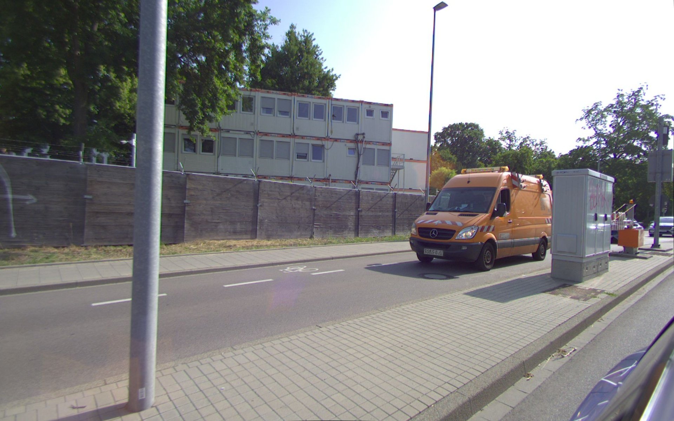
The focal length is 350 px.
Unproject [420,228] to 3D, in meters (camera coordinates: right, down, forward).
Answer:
(2.30, 0.56, 9.12)

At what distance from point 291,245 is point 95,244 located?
17.8 ft

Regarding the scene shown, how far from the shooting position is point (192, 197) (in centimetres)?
1062

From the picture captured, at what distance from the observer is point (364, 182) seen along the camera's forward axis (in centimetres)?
2518

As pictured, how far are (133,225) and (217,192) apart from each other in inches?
100

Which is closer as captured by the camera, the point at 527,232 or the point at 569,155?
the point at 527,232

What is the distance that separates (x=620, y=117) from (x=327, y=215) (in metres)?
69.3

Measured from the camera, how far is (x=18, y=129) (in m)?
26.0

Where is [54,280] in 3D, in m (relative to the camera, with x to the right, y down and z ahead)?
(-4.86, 1.24, 6.09)

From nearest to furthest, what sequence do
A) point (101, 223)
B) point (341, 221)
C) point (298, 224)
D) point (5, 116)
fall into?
point (101, 223) < point (298, 224) < point (341, 221) < point (5, 116)

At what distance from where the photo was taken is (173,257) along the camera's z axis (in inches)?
336

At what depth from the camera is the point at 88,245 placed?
354 inches

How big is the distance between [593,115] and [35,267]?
79.3 metres

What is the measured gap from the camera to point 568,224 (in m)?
7.07

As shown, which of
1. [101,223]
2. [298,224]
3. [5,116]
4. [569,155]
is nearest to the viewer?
[101,223]

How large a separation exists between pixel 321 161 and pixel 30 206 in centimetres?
1762

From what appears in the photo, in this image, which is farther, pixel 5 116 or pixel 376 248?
pixel 5 116

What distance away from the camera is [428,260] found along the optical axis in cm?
985

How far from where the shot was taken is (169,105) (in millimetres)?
2288

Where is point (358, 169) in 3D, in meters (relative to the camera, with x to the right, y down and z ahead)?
(1.86, -2.56, 24.89)

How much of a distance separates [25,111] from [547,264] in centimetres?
3139

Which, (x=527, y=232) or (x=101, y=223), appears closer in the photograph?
(x=101, y=223)

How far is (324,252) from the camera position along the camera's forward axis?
34.9ft
